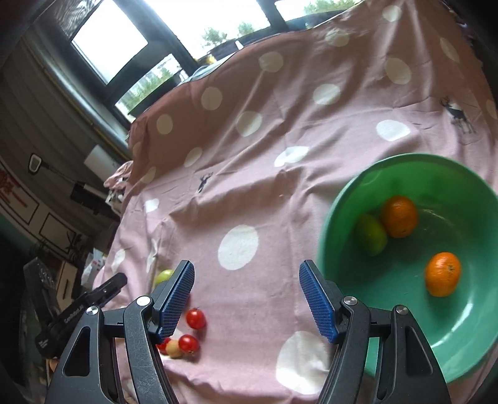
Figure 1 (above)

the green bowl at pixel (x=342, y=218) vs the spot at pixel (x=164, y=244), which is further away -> The spot at pixel (x=164, y=244) is further away.
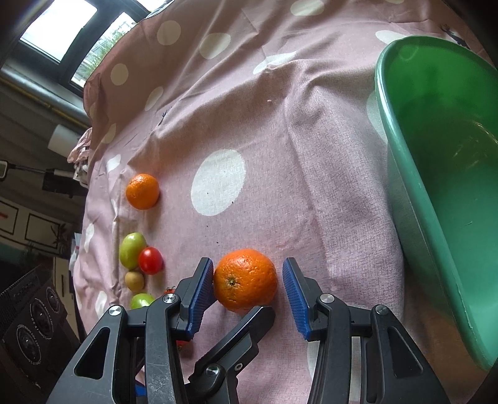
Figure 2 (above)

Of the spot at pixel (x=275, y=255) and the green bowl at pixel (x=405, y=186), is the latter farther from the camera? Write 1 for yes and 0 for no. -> 0
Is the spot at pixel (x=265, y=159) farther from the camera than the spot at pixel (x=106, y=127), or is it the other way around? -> the spot at pixel (x=106, y=127)
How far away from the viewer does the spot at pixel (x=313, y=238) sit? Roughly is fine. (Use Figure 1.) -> I'd say 20 cm.
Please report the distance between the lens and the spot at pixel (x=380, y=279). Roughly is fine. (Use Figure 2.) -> The spot at pixel (x=380, y=279) sits about 7 cm away.
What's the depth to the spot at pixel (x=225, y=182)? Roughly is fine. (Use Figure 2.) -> Estimated at 18 cm.
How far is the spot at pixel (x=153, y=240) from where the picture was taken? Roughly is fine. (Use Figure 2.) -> Roughly 21 cm from the viewpoint.
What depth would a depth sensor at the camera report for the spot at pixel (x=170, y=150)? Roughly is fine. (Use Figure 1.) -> Roughly 57 cm from the viewpoint.
